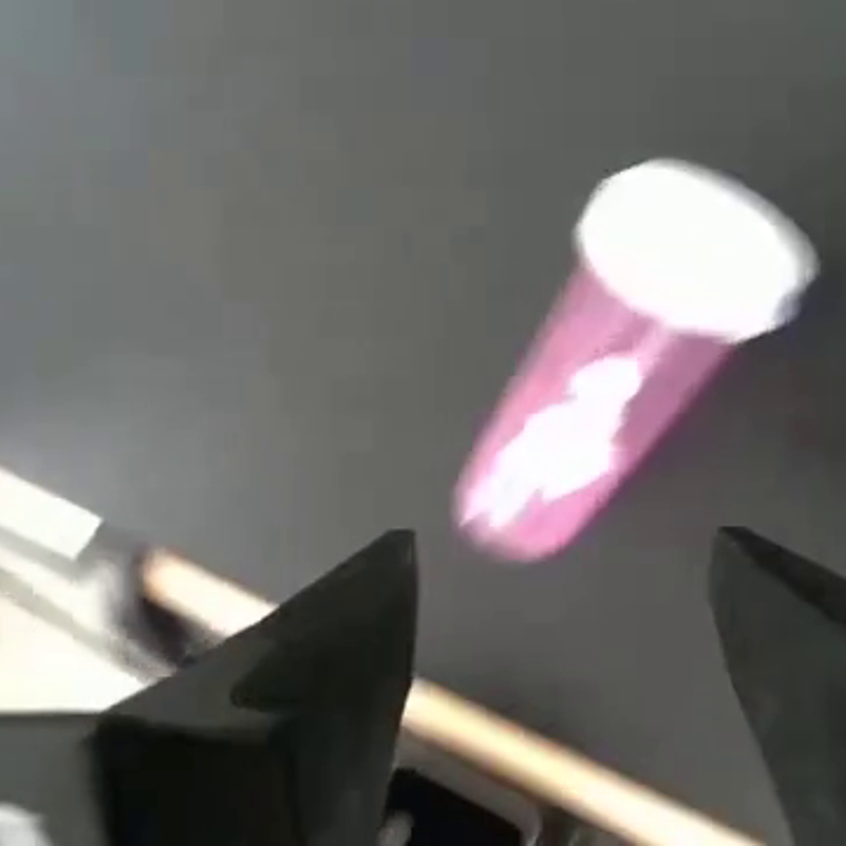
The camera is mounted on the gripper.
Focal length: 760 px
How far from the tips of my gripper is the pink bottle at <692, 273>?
1.7 in.
